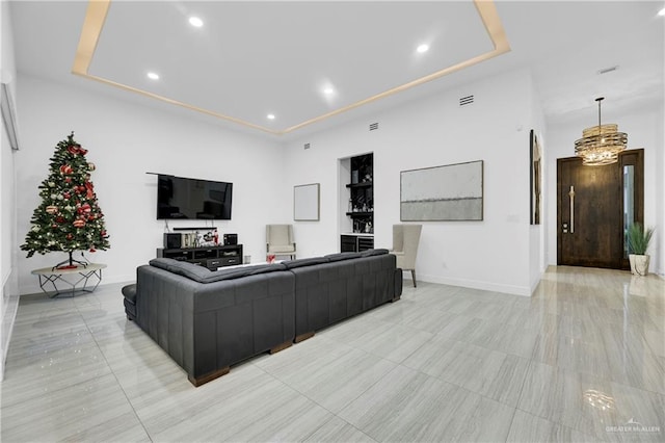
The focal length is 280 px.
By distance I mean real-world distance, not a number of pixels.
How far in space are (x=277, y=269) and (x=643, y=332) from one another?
3629mm

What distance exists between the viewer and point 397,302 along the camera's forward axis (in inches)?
150

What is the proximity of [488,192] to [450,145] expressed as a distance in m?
1.05

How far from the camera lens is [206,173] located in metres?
6.28

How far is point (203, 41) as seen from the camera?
3.48 meters

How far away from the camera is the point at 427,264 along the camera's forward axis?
509 centimetres

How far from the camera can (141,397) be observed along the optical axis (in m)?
1.75

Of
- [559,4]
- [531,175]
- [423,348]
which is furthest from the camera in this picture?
[531,175]

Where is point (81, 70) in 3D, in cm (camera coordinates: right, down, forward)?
(-375, -226, 414)

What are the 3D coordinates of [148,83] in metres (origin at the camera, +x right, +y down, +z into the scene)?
(-3.01, -2.25, 4.54)

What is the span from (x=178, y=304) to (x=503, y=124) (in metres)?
4.88

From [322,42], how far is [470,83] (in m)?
2.63

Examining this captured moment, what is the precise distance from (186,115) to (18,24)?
274cm

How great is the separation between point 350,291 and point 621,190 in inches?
278

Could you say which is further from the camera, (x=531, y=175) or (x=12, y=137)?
(x=531, y=175)

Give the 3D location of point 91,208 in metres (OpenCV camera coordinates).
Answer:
(-3.68, -0.20, 4.25)

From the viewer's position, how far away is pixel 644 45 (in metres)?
3.60

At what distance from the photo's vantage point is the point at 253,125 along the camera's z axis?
6527 millimetres

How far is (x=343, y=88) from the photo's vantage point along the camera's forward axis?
4812 millimetres

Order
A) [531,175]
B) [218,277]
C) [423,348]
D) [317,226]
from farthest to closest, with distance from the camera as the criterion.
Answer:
[317,226] → [531,175] → [423,348] → [218,277]

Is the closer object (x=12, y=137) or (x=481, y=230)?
(x=12, y=137)

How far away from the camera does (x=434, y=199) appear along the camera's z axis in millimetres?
4953

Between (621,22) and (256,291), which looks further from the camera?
(621,22)
